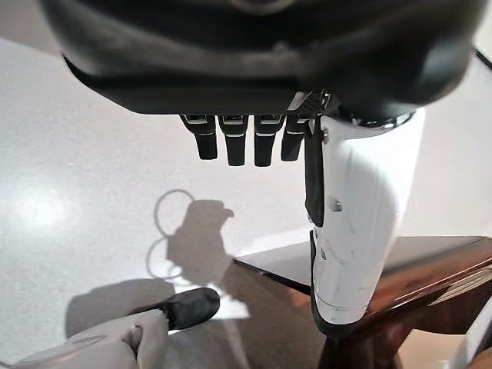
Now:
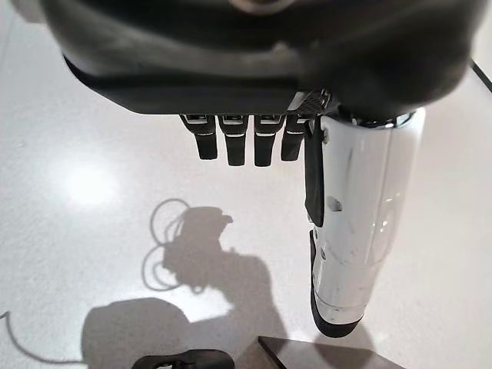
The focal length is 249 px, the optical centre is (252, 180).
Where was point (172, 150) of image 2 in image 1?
[90, 126]
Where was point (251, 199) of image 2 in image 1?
[189, 148]
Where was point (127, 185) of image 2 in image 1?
[55, 174]
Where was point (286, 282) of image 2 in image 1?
[244, 209]
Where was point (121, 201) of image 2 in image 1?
[55, 190]
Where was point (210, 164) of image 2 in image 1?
[135, 128]
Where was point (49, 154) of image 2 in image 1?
out of view
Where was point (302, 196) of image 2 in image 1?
hidden
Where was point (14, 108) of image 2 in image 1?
out of view
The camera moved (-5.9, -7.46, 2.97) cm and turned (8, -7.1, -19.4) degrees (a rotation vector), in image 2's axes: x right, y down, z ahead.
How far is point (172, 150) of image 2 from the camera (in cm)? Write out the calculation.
Same point in image 1: (90, 126)
Lens distortion: small
Without the rotation = (90, 126) rotated by (-8, 7.1, 19.4) degrees = (153, 122)
Shift in y = 122 − 150 = -28 px
Pixels from centre = 122 − 180 = -58 px
Depth = (focal length × move down − pixels from centre × move ahead) / shift = (249 × (-7.46) − (-58) × 2.97) / (-28) = (-1857.54 − (-172.26)) / (-28) = -1685.28 / (-28) = 60.2 cm
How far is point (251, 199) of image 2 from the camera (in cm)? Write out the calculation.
Same point in image 1: (189, 148)
Lens distortion: small
Without the rotation = (189, 148) rotated by (-8, 7.1, 19.4) degrees = (229, 169)
Shift in y = 169 − 199 = -30 px
Pixels from centre = 169 − 180 = -11 px
Depth = (focal length × move down − pixels from centre × move ahead) / shift = (249 × (-7.46) − (-11) × 2.97) / (-30) = (-1857.54 − (-32.67)) / (-30) = -1824.87 / (-30) = 60.8 cm
